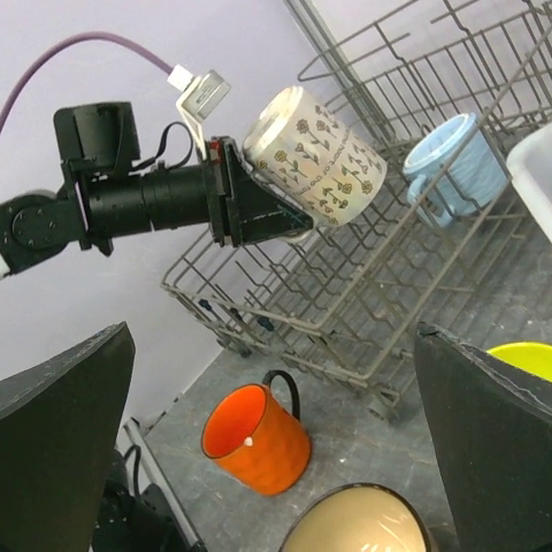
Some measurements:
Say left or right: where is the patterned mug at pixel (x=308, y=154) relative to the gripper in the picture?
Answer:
Right
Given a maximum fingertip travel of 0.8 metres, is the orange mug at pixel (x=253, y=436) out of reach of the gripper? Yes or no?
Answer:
No
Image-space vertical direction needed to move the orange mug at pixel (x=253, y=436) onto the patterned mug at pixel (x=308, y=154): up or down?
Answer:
Up
